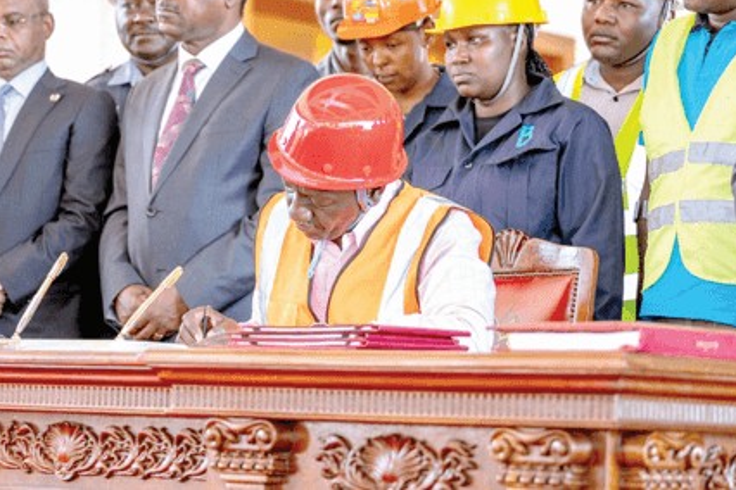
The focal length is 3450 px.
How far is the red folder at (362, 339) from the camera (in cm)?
532.2
